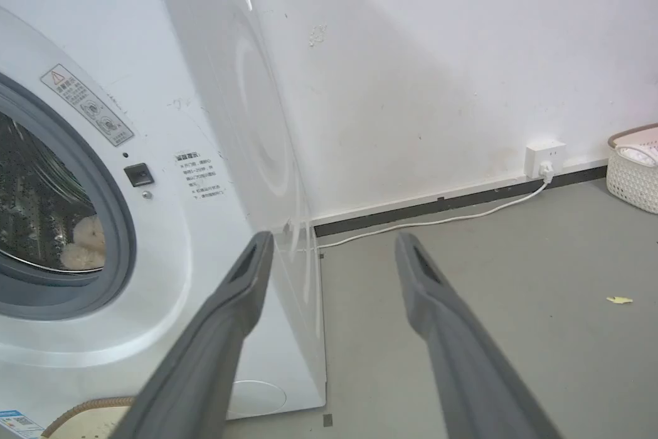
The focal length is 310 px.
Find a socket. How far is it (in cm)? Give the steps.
Pixel: (544, 156)
Edges: (525, 159), (564, 159)
Span in the image = 564 - 525 = 39 px
Physical span ≈ 10.8 cm
Depth = focal length * physical span / span in the image = 310 * 10.8 / 39 = 85.8 cm
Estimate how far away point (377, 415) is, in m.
0.521
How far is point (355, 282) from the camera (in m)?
0.795
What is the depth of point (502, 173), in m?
0.888
